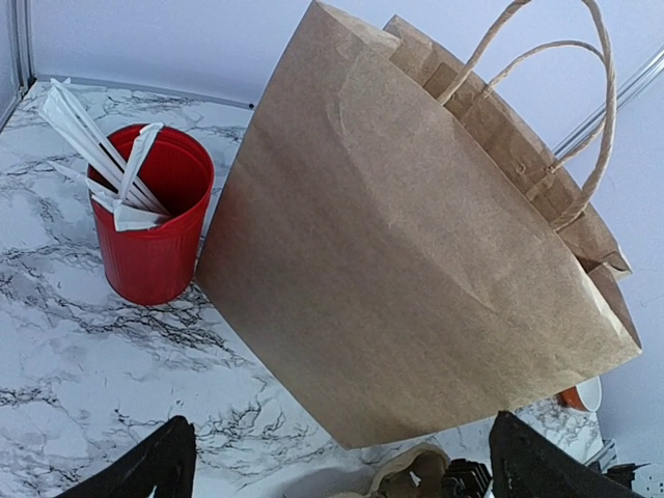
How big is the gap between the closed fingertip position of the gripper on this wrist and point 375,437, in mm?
238

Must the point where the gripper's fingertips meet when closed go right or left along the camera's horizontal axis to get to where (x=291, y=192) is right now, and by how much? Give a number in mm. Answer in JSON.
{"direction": "left", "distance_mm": 31}

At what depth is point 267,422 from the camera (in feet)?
1.073

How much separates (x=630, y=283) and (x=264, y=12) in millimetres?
919

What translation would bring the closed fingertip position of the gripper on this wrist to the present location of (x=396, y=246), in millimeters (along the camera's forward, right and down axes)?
(91, 30, -58)

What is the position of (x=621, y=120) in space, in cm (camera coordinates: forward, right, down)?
(63.5, 71.2, -33.8)

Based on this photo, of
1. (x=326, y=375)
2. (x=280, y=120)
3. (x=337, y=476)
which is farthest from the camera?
(x=337, y=476)

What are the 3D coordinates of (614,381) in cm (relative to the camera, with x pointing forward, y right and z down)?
(60.9, 64.7, 29.4)

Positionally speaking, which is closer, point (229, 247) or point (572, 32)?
point (229, 247)

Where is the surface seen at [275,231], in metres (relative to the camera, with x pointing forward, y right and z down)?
(0.243, -0.044, -0.017)

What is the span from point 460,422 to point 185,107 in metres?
0.561

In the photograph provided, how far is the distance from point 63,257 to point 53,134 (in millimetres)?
208

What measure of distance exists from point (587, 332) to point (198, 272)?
1.140 feet

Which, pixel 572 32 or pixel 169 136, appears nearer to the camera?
pixel 169 136

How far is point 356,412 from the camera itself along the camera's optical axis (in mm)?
294

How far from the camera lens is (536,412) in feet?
1.634

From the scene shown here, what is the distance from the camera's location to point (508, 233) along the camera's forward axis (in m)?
0.145

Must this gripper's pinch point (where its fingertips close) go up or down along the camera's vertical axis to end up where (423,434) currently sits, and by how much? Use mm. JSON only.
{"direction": "down", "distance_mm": 91}

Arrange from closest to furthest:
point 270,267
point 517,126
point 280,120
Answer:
point 280,120, point 517,126, point 270,267

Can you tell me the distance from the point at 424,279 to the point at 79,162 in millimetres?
451

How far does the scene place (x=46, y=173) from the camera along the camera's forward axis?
0.335 m

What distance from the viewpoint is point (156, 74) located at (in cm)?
49.3

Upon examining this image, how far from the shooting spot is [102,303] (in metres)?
0.307

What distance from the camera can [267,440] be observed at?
317 mm

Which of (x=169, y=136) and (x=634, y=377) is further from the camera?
(x=634, y=377)

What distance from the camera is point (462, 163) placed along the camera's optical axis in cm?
14.5

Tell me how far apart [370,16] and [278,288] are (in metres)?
0.470
